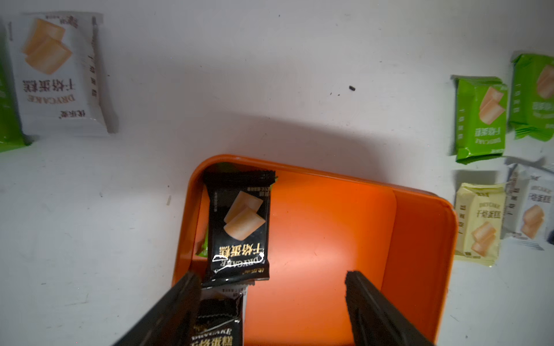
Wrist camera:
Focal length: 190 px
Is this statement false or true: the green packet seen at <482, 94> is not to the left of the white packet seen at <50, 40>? true
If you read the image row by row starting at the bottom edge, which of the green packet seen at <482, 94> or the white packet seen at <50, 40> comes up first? the green packet
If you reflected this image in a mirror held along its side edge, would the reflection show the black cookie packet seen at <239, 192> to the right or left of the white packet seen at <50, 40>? left
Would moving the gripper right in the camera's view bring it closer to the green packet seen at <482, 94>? yes
